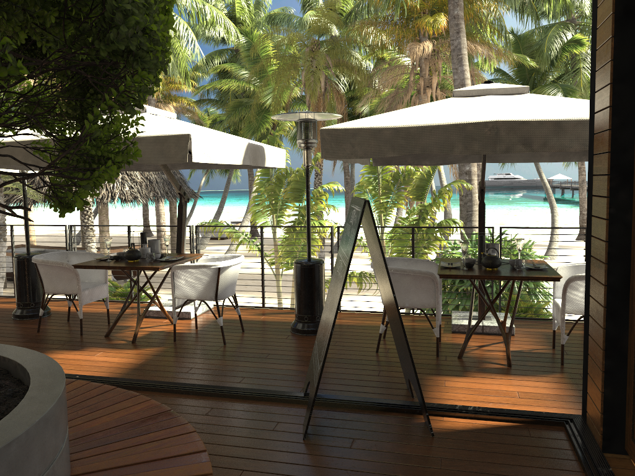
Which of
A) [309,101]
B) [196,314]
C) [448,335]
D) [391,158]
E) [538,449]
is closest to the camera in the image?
[538,449]

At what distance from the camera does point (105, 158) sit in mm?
2058

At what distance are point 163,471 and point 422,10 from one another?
19469 mm

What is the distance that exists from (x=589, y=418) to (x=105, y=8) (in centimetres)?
329

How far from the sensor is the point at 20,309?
6.21 metres

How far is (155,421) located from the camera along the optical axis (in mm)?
2275

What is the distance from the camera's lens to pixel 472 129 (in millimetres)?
3605

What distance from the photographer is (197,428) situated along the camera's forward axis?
337 centimetres

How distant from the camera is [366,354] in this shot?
475cm

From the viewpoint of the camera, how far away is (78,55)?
200 cm

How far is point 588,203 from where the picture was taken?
3.28 metres

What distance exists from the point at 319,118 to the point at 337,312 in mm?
2980

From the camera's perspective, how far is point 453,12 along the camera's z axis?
11.6 m

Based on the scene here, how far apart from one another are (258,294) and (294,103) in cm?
1571

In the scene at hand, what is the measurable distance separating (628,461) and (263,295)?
429 centimetres

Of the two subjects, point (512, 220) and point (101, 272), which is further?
point (512, 220)

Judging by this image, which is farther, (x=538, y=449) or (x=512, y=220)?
(x=512, y=220)

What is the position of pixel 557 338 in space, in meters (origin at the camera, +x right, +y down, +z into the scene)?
(2.25, 1.04, 5.14)

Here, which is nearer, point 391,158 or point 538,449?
point 538,449

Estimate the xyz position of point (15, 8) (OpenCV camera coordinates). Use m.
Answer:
(-0.80, -0.58, 1.46)

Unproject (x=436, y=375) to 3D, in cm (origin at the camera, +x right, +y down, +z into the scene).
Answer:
(91, 114, 423)

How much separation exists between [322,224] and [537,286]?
4.13 m

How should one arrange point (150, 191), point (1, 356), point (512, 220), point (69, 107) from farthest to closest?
point (512, 220) > point (150, 191) > point (69, 107) > point (1, 356)
